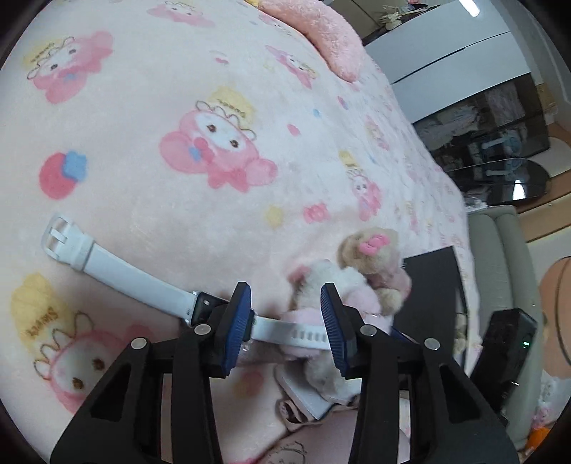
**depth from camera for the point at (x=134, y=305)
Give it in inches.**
3.5 in

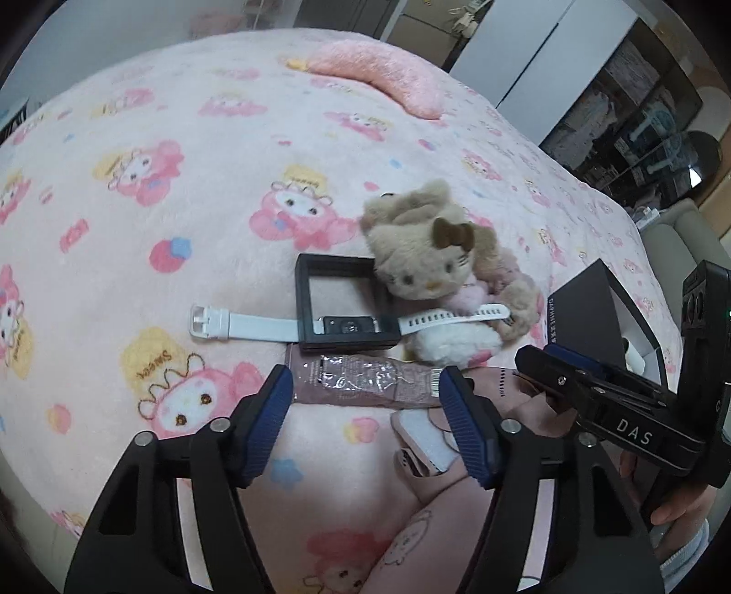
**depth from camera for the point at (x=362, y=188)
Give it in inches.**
10.9 in

